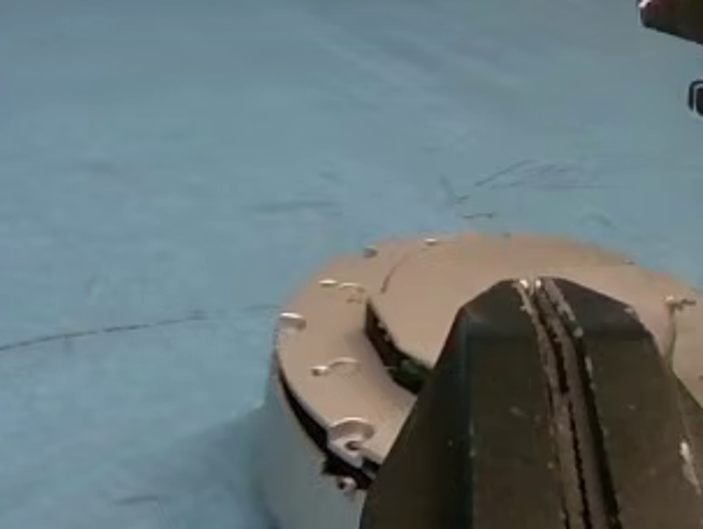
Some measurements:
Checking: how far is the point at (42, 393) from my camera right now (centimeters)? Digits only.
20.7
how far away is the point at (458, 486) from the camera in this shot
Give it in centimeters. Digits only.
6.8
From the camera's viewpoint, is the point at (98, 286) closer in than the point at (388, 75)?
Yes.
depth from camera for the point at (383, 84)
Give it in centimeters. Digits only.
42.6
camera to the point at (228, 509) distance pls
Give it in centimeters. Digits only.
18.6
Let me know the depth of the point at (189, 263). Give it in centimeters. Digits only.
26.1
